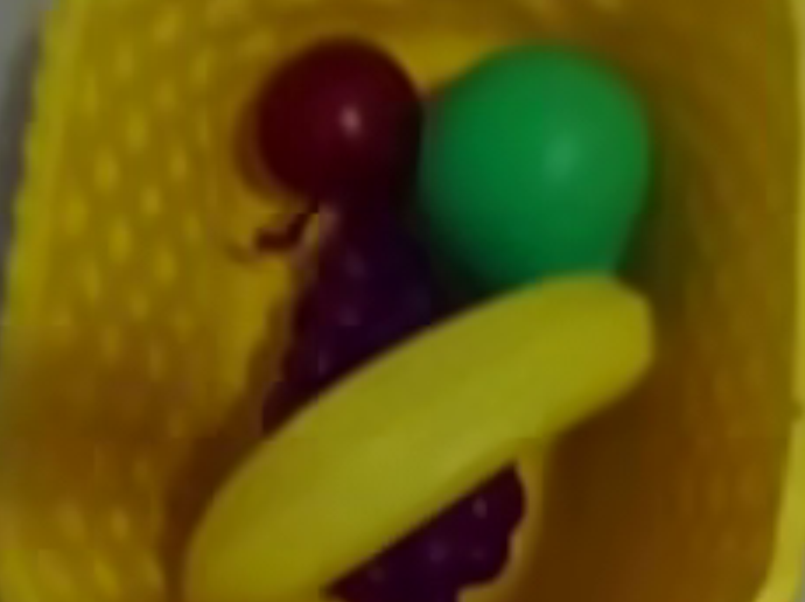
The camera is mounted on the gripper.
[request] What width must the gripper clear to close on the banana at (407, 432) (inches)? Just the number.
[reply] 1.5
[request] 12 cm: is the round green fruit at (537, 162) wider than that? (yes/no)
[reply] No.
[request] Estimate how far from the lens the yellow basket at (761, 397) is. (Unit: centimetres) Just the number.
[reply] 29.4
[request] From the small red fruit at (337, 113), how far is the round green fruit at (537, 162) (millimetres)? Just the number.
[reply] 57
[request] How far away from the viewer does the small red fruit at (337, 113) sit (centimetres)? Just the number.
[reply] 35.0
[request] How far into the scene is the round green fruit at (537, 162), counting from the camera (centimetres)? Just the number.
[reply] 32.9
